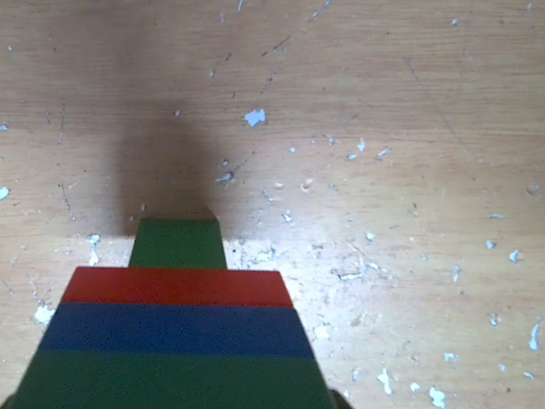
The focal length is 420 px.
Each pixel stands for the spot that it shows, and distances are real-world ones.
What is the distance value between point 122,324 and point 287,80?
0.099m

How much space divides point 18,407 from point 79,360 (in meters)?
0.014

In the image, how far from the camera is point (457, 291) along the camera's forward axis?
199 mm

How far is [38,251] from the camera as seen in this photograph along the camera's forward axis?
153 millimetres

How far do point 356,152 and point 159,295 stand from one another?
0.315ft

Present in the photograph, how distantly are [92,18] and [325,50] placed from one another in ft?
0.269

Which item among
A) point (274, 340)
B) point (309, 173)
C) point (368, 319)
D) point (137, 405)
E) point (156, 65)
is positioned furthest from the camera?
point (368, 319)

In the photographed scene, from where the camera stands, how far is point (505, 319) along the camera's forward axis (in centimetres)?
20.9

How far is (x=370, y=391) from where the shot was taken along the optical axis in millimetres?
209

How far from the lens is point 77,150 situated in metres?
0.144

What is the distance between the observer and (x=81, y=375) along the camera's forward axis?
0.077 m

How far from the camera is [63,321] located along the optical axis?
3.50 inches

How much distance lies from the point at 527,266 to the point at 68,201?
0.603 ft

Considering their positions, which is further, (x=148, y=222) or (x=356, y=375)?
(x=356, y=375)

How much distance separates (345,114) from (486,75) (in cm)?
4.9

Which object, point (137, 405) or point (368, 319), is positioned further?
point (368, 319)

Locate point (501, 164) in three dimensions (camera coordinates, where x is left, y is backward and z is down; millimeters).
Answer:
(-81, -183, -15)

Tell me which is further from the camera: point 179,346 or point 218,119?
point 218,119

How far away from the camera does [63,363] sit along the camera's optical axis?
3.10 inches

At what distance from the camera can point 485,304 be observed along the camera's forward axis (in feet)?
0.670

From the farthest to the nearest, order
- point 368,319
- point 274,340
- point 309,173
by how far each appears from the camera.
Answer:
point 368,319 → point 309,173 → point 274,340

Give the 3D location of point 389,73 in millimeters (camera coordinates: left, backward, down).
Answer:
(-39, -161, -44)

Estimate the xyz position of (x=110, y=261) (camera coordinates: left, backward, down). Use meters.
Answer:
(0.066, -0.161, 0.022)
